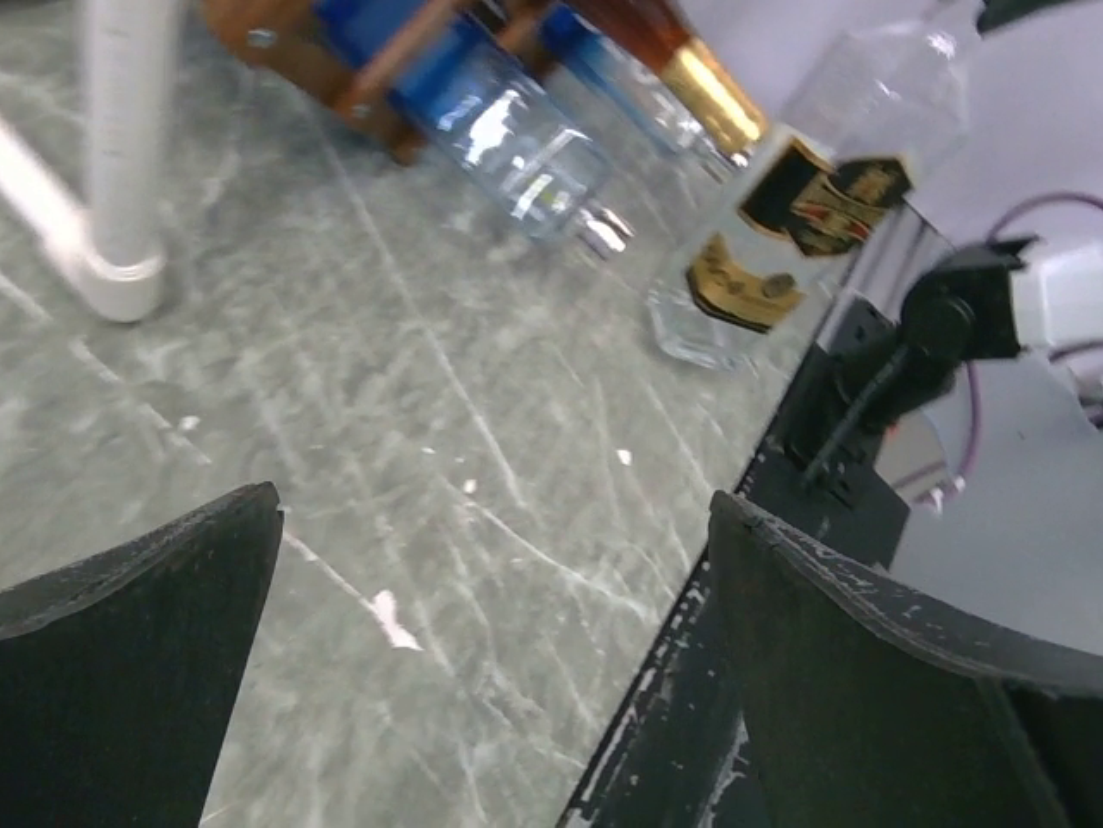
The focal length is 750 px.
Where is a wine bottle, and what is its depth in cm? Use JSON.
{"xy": [871, 125], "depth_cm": 35.6}
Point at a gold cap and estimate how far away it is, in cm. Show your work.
Location: (698, 81)
Opposite edges: (676, 54), (752, 145)
Size in pixels = √((752 - 676)² + (145 - 54)²) = 119 px
True size ≈ 6.5 cm
Depth = focal length × true size / size in pixels = 750 × 6.5 / 119 = 41.0 cm
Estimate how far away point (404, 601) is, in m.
0.360
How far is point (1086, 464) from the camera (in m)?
0.696
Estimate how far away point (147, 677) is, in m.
0.098
